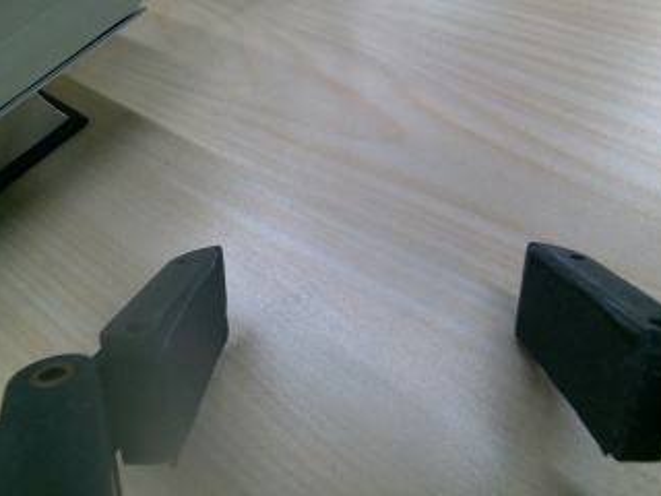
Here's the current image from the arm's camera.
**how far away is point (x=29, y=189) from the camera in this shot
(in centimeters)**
13.9 cm

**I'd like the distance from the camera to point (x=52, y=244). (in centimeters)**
12.7 cm

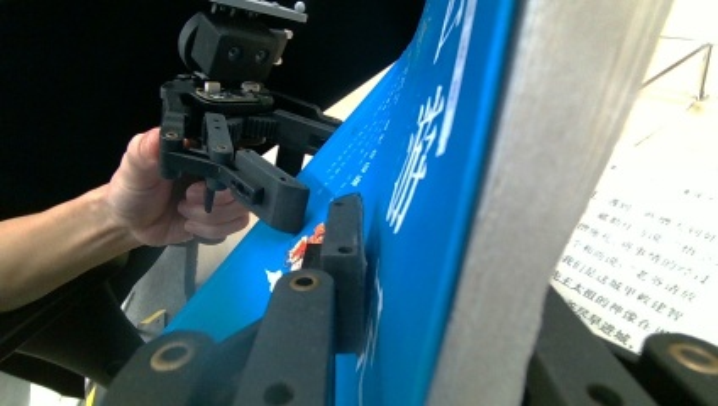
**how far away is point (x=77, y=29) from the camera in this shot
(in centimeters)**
46.6 cm

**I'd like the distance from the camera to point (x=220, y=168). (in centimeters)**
16.6 cm

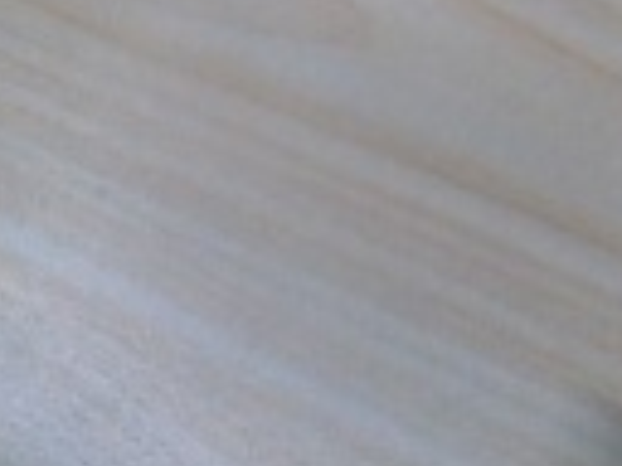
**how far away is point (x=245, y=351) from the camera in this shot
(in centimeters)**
11.4 cm

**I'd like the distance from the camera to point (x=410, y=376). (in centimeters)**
11.4 cm

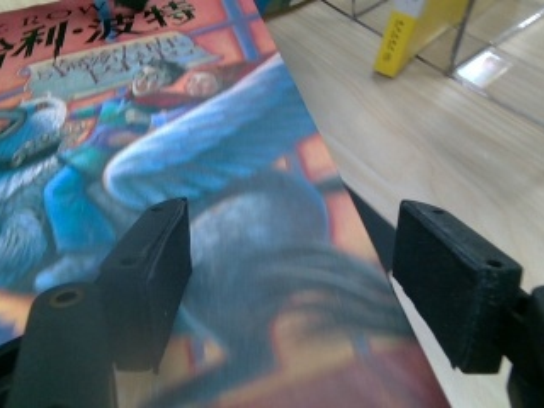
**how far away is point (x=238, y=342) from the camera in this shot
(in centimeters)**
8.0 cm

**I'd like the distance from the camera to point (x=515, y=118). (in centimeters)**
20.1 cm

